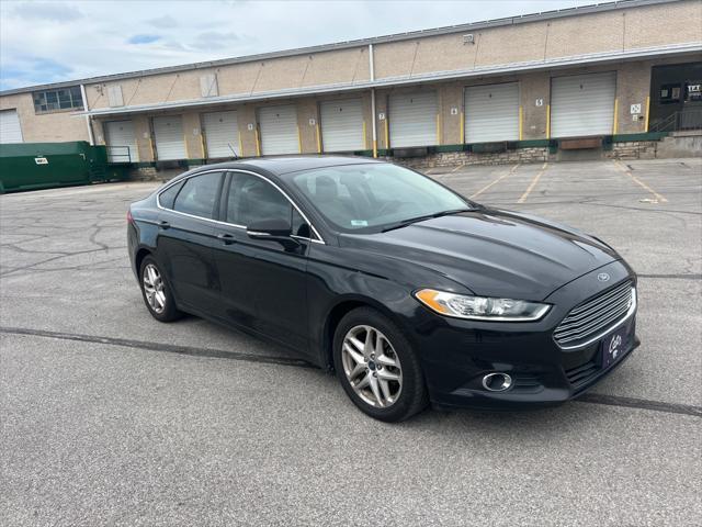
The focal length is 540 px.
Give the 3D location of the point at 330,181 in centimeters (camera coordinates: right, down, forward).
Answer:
(-15, -62, 411)

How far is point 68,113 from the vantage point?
38.4 m

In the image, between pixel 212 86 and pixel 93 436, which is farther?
pixel 212 86

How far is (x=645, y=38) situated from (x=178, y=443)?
27.5 m

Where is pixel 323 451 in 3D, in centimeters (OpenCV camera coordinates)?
(-16, 107, 305)

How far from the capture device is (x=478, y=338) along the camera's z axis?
2.81 meters

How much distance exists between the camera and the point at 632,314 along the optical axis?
341cm

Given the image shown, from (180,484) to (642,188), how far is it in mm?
14500

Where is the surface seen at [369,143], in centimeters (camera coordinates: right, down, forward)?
(102, -675, 3028)

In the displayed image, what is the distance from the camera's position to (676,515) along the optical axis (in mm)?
2377

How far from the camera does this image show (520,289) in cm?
288

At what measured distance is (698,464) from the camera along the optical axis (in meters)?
2.73

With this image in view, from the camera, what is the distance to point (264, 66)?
31.7 m

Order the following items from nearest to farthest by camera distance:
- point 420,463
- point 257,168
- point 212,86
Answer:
point 420,463 < point 257,168 < point 212,86

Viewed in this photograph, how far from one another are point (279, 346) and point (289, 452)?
3.49ft

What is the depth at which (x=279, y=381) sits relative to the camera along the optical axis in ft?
13.0

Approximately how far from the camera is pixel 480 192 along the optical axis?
1574cm

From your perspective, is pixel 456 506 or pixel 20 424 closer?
pixel 456 506

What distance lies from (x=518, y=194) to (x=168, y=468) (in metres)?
13.1

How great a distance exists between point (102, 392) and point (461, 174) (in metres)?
21.1

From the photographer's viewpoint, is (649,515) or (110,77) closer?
(649,515)

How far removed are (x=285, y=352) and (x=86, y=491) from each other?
1922 millimetres

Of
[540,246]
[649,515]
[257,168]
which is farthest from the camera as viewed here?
[257,168]
